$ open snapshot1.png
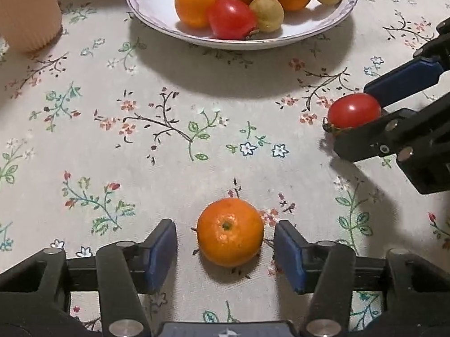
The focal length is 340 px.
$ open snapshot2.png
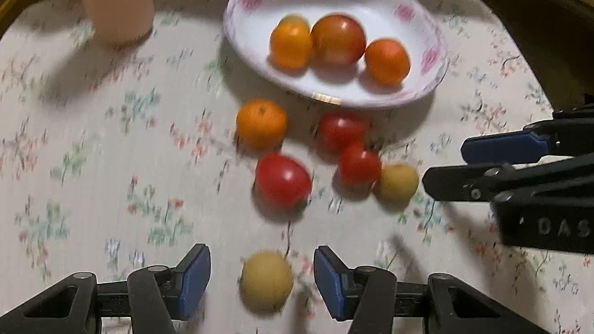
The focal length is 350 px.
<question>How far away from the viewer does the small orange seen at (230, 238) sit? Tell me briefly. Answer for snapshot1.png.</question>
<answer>13.8 cm from the camera.</answer>
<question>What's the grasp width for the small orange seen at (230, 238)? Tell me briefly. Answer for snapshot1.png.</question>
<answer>Around 3.0 cm across.</answer>
